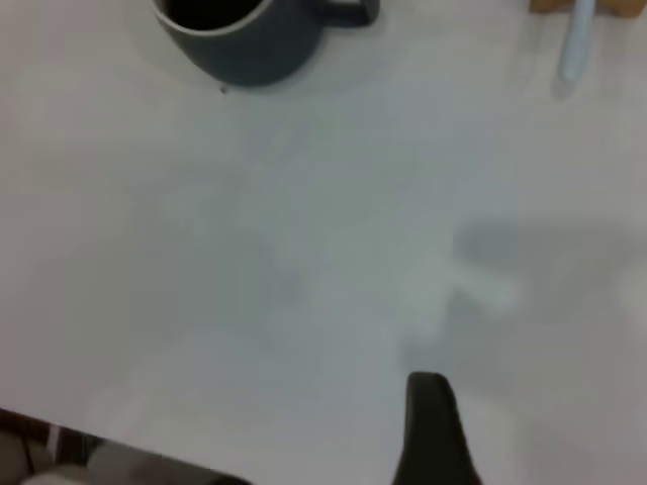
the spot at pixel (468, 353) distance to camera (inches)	14.5
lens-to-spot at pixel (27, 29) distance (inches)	17.6
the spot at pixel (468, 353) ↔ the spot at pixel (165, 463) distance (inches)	8.1
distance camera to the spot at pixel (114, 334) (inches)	16.3
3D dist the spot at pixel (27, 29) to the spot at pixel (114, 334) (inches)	9.1
